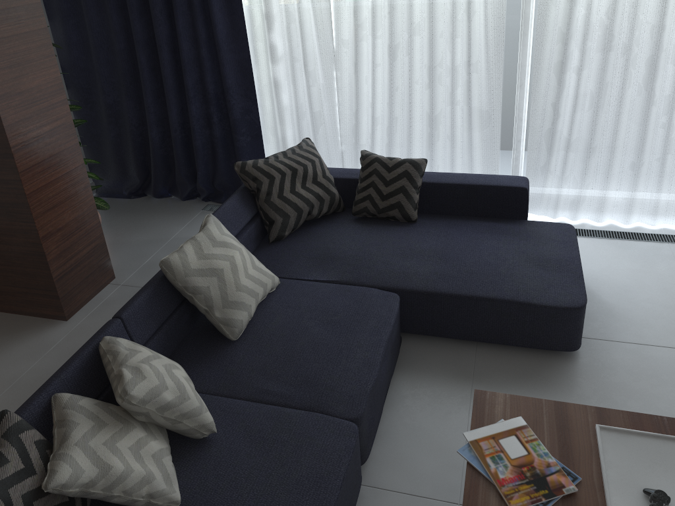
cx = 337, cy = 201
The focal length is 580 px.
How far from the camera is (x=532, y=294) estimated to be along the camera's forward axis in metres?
2.71

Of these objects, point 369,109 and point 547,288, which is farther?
point 369,109

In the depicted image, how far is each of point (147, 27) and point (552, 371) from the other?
348 centimetres

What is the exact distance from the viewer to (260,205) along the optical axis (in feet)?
10.8

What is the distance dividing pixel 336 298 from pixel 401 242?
573mm

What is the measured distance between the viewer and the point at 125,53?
4.31m

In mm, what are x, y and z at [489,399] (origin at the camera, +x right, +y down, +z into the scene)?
(543, 710, 2080)

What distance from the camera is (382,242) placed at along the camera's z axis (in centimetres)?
316

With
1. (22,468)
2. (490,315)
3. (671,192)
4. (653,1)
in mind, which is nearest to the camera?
(22,468)

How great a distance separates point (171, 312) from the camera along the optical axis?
250 cm

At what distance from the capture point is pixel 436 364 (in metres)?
2.76

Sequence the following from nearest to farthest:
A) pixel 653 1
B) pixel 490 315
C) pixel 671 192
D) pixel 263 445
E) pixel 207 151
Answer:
pixel 263 445
pixel 490 315
pixel 653 1
pixel 671 192
pixel 207 151

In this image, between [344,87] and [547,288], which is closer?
[547,288]

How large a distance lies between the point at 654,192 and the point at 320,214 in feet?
7.02

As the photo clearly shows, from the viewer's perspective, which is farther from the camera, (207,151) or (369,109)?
(207,151)

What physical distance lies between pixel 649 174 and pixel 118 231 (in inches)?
144

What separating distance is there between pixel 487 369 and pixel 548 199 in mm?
1635

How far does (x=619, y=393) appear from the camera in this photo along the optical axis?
252 cm

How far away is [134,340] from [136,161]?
269 centimetres

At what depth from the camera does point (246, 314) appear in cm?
256

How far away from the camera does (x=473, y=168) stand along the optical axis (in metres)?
4.00

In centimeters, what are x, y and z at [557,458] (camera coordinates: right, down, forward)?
(69, 81, 183)

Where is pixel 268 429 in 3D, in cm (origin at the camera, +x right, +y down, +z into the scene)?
(-24, 81, 206)
